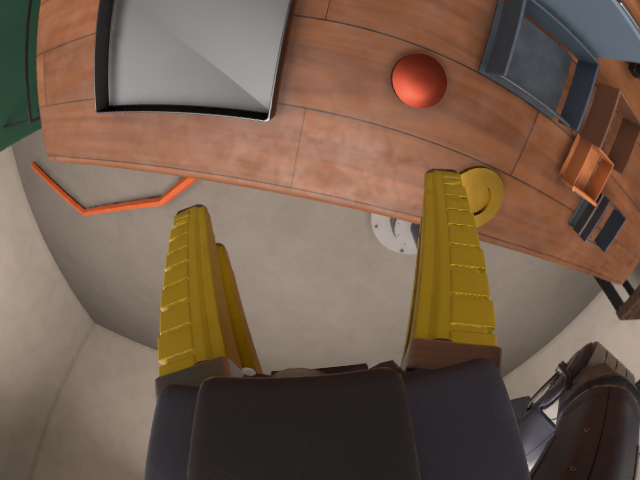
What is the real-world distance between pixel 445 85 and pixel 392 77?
69 millimetres

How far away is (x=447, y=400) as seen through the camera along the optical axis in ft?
0.14

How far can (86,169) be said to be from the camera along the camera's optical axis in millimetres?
1239

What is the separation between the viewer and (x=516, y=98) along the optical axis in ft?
0.81

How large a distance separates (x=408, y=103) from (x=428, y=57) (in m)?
0.07

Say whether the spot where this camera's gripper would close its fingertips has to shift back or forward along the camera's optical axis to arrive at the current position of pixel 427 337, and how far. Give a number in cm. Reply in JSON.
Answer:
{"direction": "back", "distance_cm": 8.7}

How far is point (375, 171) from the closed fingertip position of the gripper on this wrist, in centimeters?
23.0

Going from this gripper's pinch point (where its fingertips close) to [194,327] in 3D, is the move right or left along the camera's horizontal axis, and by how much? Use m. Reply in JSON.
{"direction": "left", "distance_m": 0.038}

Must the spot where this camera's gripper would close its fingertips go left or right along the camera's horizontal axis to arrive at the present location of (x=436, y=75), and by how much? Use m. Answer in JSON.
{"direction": "right", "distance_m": 0.141}

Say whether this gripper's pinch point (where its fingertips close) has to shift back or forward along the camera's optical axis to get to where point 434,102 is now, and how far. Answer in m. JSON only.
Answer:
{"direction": "forward", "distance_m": 0.118}

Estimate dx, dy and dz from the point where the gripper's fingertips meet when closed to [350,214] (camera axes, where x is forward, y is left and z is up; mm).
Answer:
(1238, -168, 125)

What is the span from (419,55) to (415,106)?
2.63 inches

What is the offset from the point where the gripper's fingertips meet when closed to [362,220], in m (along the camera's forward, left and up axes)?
(1.257, -0.238, 0.094)

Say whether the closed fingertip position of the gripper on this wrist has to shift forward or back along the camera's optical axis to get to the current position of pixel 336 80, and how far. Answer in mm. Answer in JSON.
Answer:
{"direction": "forward", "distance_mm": 126}

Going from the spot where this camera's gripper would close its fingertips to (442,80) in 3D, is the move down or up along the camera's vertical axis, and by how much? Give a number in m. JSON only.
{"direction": "up", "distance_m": 0.180}

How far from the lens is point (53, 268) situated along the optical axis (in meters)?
1.95

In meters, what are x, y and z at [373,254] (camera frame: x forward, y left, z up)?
(1.550, -0.331, -0.090)

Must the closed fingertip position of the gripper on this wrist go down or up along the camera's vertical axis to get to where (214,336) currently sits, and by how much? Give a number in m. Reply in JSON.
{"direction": "down", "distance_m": 0.043}

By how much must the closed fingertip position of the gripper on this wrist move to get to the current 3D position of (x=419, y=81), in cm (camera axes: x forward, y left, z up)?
(10.0, -11.9, 17.3)

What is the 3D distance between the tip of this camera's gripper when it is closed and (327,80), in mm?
222
